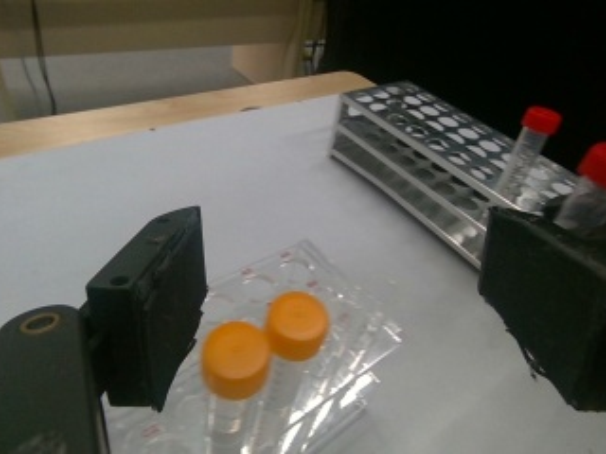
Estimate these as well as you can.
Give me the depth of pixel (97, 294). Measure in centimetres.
Around 6.5 cm.
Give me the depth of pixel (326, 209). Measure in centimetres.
Around 37.7 cm.
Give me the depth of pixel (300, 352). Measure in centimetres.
Around 13.0 cm.
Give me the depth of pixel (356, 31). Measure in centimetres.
Around 141.8 cm.
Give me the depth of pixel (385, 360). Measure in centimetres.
Around 26.7 cm.
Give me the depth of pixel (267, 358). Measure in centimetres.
Around 12.1 cm.
